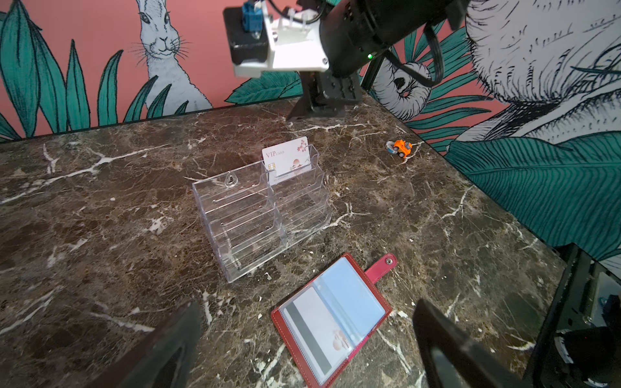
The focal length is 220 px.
From the fingertips, the distance to the red card holder located at (385,264) comes to 0.304 m.
